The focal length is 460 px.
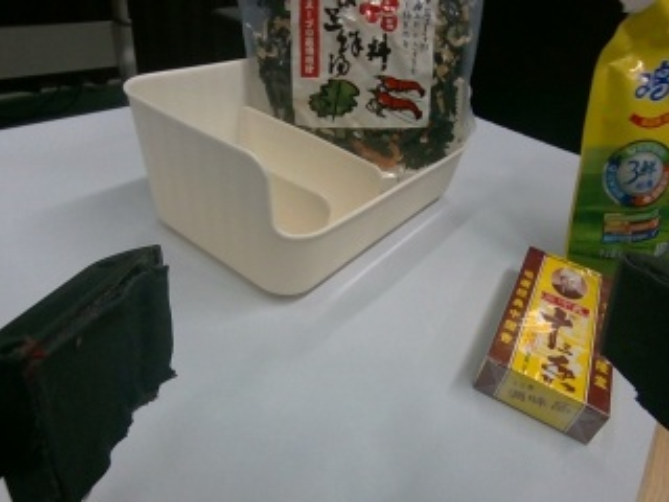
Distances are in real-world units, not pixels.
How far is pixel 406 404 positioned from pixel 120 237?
0.205 m

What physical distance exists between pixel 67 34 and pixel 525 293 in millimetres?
1765

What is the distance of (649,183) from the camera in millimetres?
282

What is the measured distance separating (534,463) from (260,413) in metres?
0.127

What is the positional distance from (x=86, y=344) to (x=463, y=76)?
0.326 meters

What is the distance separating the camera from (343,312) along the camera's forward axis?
0.869ft

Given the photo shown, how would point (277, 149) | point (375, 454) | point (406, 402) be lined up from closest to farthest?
point (375, 454) → point (406, 402) → point (277, 149)

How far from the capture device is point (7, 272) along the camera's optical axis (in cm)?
25.4

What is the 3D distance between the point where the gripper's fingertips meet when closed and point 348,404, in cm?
12.2

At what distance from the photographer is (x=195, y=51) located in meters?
2.365

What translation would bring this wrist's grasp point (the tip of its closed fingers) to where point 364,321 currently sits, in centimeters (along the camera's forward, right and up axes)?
(14.9, 0.6, -3.3)

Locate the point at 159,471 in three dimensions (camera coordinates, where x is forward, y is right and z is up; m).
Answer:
(0.180, -0.069, -0.087)

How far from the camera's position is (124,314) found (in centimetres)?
7.3

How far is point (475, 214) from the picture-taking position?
14.96 inches

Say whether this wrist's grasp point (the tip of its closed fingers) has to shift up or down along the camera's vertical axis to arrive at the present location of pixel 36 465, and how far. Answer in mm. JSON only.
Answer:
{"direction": "down", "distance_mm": 20}

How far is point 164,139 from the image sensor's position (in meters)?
0.244

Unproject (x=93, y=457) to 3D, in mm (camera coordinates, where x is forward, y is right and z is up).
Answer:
(67, -36, -30)

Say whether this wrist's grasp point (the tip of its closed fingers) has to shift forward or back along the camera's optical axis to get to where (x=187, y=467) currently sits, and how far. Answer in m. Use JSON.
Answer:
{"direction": "forward", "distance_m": 0.069}

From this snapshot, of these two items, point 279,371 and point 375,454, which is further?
point 279,371

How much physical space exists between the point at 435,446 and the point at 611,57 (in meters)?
0.242

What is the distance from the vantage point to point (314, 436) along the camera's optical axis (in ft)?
0.657

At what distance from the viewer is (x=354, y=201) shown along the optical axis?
300 millimetres

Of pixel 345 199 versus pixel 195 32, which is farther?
pixel 195 32

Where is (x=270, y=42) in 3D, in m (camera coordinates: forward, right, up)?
(0.311, -0.044, 0.143)

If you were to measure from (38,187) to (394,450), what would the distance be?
0.980 feet

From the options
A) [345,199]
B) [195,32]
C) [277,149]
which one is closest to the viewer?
[345,199]

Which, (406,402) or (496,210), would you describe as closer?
(406,402)
